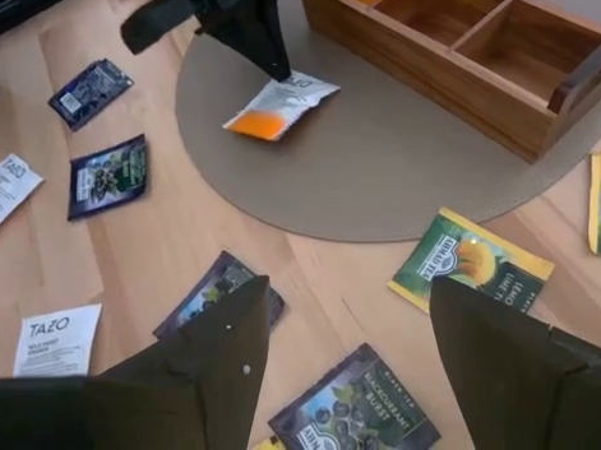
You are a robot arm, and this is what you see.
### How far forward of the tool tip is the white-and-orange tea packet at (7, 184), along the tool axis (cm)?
27.4 cm

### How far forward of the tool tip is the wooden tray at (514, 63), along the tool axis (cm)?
23.5 cm

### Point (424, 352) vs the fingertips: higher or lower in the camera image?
lower

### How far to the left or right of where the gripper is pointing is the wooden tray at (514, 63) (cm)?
13.7 cm to the right

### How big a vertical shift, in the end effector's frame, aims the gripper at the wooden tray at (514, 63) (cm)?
6.0 cm up

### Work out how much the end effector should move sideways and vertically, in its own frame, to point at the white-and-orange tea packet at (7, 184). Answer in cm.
30.0 cm to the left, 4.4 cm down

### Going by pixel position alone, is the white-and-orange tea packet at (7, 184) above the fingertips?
yes

